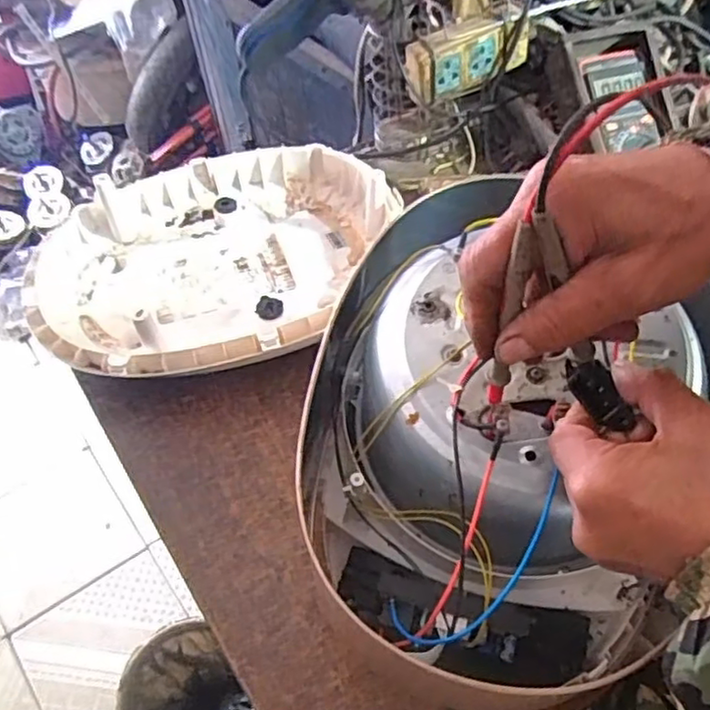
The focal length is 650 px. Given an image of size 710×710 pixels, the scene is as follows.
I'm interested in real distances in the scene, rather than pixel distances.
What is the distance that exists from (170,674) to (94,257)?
709 mm

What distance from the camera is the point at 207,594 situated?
1.558ft

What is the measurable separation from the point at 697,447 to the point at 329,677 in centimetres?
30.3

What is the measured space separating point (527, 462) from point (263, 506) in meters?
0.248

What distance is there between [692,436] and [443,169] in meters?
0.565

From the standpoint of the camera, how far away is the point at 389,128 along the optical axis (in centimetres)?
81.0

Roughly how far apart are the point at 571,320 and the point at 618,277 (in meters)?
0.025

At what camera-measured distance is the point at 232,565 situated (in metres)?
0.489

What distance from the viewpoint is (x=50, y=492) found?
144.4 cm

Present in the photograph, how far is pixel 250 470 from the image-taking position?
541mm

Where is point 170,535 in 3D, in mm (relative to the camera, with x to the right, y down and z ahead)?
(-143, 143, 508)

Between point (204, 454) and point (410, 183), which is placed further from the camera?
point (410, 183)

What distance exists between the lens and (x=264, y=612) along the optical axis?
46.6 centimetres

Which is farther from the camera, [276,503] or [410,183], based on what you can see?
[410,183]

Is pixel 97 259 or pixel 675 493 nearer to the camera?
pixel 675 493

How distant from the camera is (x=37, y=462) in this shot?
1491 millimetres

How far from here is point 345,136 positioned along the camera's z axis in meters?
1.119

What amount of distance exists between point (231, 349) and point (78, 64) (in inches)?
65.63

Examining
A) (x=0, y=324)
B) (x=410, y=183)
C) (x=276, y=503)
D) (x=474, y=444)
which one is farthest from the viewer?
(x=0, y=324)

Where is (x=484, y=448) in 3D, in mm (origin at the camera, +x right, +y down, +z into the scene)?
(73, 53, 354)

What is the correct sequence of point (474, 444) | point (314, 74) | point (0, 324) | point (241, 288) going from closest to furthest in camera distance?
point (474, 444)
point (241, 288)
point (314, 74)
point (0, 324)

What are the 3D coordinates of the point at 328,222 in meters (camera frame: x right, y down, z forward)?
(-0.025, -0.133, 0.707)

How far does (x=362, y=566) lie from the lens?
423mm
